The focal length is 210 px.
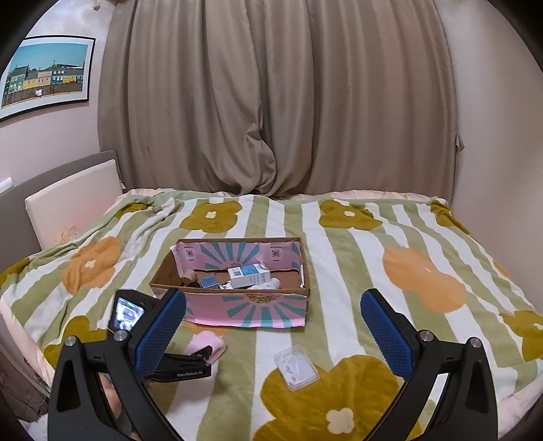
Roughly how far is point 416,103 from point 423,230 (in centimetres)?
71.1

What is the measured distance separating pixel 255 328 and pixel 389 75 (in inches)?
48.57

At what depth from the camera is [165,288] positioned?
350 millimetres

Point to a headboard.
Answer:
(16, 217)

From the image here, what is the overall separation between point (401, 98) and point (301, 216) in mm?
849

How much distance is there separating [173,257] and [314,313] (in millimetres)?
350

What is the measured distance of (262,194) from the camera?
1009 mm

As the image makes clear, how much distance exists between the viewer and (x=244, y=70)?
733 millimetres

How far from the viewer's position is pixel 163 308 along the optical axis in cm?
8.4

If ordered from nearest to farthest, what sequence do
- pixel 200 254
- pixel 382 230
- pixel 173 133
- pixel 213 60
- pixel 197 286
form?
pixel 197 286 < pixel 200 254 < pixel 382 230 < pixel 213 60 < pixel 173 133

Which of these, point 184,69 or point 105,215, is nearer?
point 105,215

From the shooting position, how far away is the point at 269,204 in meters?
0.882

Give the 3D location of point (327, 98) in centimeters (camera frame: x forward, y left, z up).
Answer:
(83.4, -26.8, 64.3)

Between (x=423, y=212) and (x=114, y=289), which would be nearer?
(x=114, y=289)

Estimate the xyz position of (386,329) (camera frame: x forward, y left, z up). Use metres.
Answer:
(0.077, -0.052, -0.045)

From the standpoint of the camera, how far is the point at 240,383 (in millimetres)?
275

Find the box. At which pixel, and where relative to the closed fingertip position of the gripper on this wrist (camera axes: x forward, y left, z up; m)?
(247,310), offset (0.232, 0.046, -0.110)

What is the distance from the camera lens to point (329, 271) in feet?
1.639

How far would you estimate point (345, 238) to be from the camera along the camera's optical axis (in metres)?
0.590

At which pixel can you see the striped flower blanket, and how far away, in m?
(424, 257), 0.481 m
